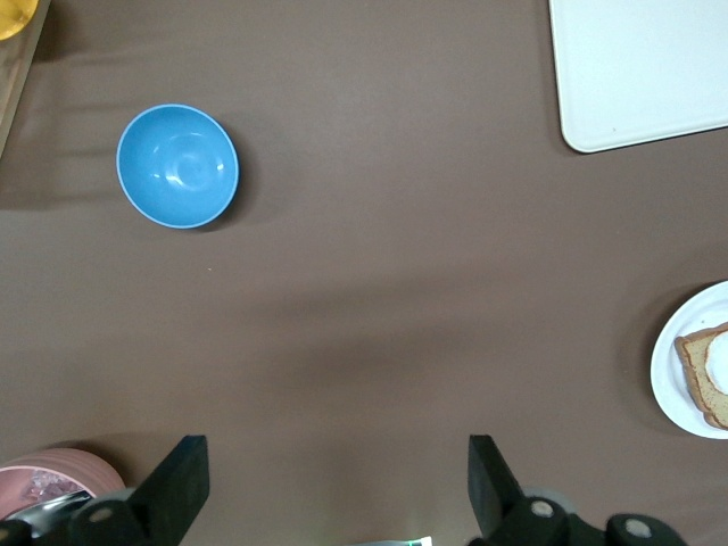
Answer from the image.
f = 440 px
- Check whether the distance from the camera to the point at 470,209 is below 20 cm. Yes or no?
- No
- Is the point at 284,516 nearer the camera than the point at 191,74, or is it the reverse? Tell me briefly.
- Going with the point at 191,74.
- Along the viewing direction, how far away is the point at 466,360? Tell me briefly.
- 59.2 cm, roughly.
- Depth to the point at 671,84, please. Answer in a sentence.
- The point at 671,84 sits about 52.5 cm away.
